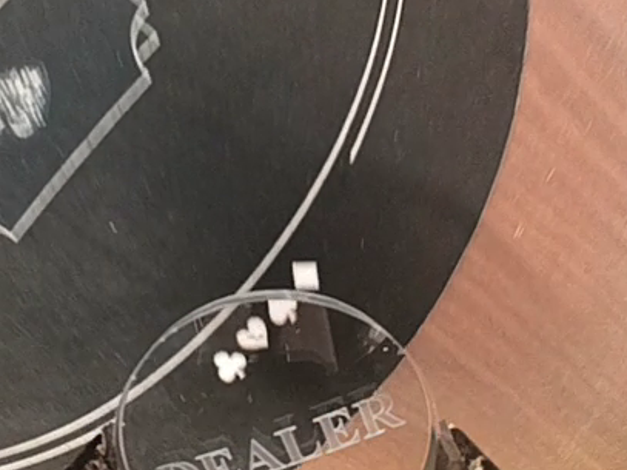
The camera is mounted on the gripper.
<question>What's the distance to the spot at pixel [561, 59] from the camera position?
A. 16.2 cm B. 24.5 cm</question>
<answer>A</answer>
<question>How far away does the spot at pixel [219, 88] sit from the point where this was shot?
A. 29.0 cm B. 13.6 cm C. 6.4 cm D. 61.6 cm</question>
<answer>B</answer>
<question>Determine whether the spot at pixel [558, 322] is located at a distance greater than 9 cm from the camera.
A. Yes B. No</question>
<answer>A</answer>
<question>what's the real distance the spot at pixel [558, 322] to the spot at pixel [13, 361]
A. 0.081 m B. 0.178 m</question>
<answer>B</answer>
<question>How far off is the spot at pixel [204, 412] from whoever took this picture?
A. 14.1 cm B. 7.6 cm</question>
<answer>A</answer>
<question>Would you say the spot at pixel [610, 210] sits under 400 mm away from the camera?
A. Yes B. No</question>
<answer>A</answer>
